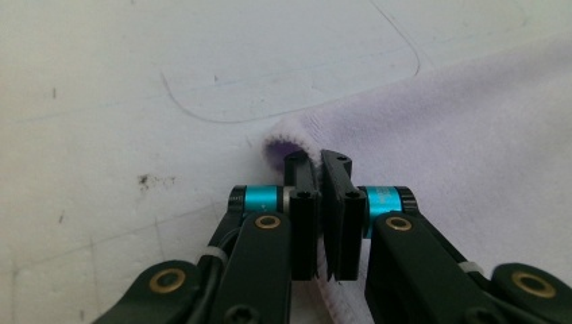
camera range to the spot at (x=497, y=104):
0.164 m
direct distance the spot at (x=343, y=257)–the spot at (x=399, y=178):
0.047 m
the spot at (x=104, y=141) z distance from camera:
0.113 m
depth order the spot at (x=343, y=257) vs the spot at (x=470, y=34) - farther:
the spot at (x=470, y=34)
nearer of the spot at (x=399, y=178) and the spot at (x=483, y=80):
the spot at (x=399, y=178)
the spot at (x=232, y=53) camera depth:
0.151 m
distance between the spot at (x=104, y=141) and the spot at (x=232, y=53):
0.075 m
